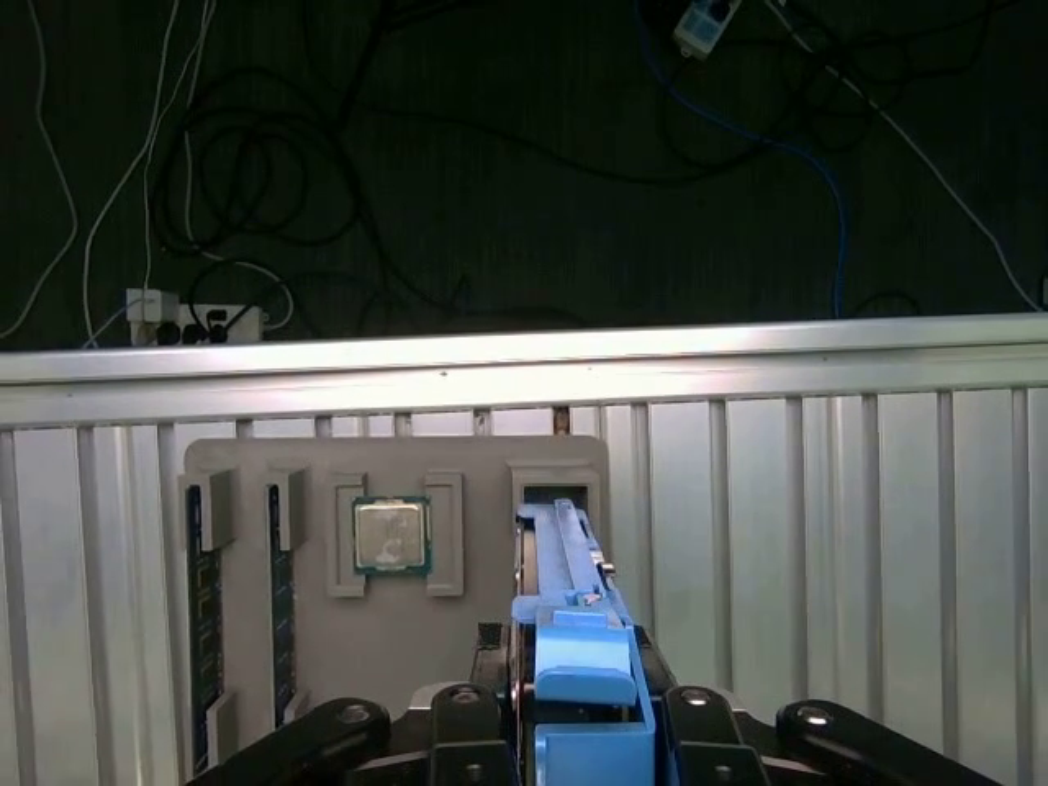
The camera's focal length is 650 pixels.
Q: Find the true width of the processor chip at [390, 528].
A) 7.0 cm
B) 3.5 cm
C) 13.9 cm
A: B
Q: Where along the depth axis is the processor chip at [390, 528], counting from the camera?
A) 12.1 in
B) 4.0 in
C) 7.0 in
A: A
